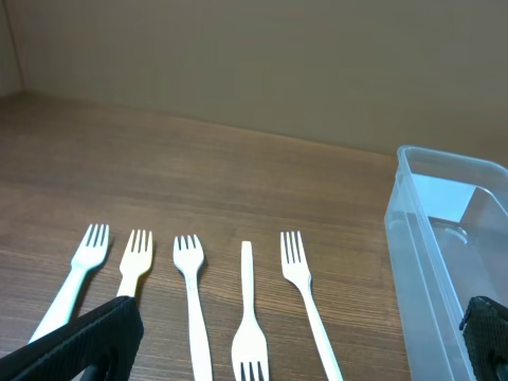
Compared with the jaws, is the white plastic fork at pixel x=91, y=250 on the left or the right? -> Left.
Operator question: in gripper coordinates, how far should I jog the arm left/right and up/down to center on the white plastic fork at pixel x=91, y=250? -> 20.0 cm to the left; 11.7 cm down.
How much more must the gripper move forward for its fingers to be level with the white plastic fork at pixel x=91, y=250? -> Approx. 19.1 cm.
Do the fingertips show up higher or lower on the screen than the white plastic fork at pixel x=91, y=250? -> Lower.
